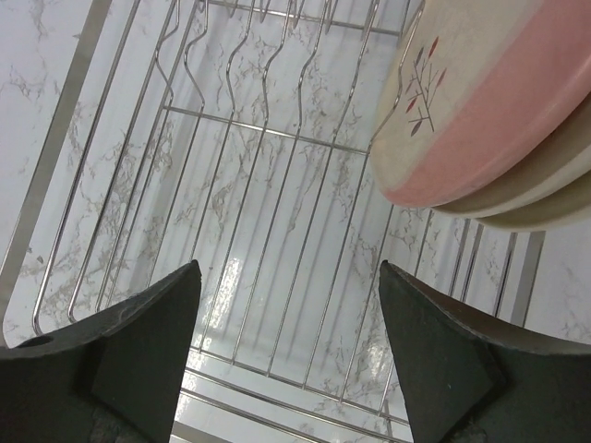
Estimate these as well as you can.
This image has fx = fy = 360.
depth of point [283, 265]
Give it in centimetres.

31.9

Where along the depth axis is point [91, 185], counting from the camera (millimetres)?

357

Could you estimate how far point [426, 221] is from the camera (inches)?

12.1

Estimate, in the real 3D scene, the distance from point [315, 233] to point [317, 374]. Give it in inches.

4.7

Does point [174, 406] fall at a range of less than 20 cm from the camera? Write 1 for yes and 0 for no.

1

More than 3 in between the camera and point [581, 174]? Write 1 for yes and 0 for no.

1

